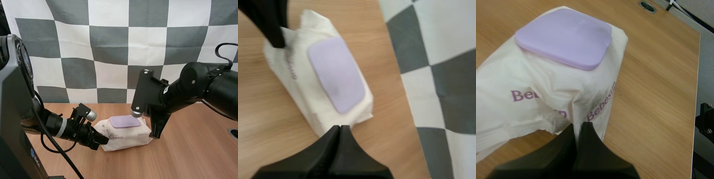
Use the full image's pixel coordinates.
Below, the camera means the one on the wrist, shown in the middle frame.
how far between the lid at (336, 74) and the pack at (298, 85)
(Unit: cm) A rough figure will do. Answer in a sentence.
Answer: Between the lid at (336, 74) and the pack at (298, 85), the distance is 6 cm.
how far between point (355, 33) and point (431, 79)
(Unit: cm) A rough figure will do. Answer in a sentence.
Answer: Between point (355, 33) and point (431, 79), the distance is 22 cm.
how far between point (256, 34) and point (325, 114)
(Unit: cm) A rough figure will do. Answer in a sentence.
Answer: Between point (256, 34) and point (325, 114), the distance is 19 cm.
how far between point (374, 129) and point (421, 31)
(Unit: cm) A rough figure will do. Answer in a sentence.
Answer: Between point (374, 129) and point (421, 31), the distance is 26 cm.
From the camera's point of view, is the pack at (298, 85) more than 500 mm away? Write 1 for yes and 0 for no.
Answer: 0
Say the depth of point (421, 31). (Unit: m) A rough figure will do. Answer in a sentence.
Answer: From the lens, point (421, 31) is about 0.35 m away.
